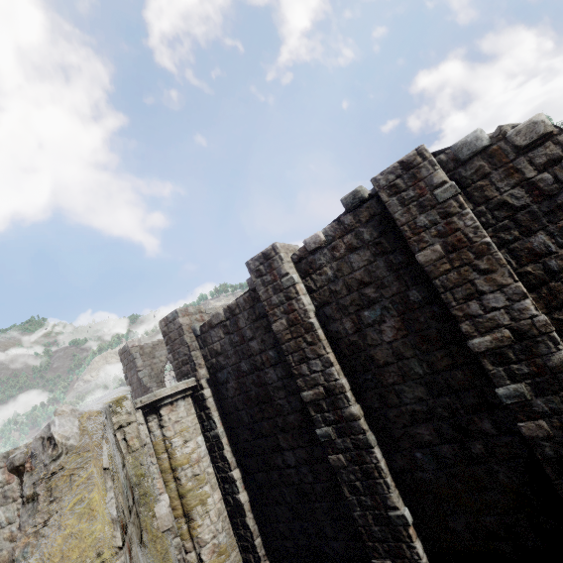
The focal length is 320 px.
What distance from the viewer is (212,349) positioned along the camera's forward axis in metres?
11.1

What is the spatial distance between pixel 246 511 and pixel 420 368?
713 cm

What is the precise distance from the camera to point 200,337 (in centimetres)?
1143

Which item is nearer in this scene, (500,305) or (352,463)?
(500,305)

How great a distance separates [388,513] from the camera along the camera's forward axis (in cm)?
743

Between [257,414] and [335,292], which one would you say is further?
[257,414]

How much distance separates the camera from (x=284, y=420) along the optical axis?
9449 millimetres

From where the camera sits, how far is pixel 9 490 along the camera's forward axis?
7607 millimetres

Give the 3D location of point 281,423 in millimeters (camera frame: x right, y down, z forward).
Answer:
(-6, 4202, 9514)

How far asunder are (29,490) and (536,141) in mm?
8971

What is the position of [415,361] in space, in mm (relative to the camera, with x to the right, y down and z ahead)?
(3050, 1820, 7378)

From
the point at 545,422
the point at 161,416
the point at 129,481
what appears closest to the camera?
the point at 129,481

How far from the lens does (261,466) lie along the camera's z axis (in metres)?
10.0

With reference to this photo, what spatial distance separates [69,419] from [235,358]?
24.4 feet

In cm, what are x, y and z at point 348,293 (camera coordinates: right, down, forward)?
(170, 32, 821)

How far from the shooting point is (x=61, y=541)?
7.80 feet

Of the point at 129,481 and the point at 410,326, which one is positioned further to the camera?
the point at 410,326

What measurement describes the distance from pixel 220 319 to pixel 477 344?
7.39 meters

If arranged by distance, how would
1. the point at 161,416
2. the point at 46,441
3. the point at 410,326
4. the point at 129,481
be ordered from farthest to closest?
the point at 161,416 > the point at 410,326 > the point at 129,481 > the point at 46,441

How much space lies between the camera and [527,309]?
5.91 meters

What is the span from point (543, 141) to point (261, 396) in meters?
9.21

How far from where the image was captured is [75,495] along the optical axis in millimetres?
2643

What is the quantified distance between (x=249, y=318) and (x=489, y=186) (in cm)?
708
